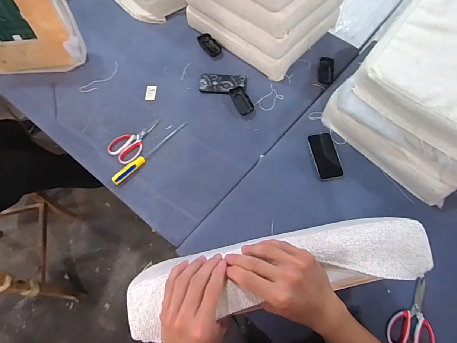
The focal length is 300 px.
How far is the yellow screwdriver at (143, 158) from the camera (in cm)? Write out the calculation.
Edges: (112, 183), (185, 122)
Physical span parallel to the image plane ≈ 30.1 cm
Span in pixels = √((185 - 112)² + (183 - 122)²) = 95 px
Distance from the camera = focal length · physical span / span in pixels = 300 · 30.1 / 95 = 95.1 cm
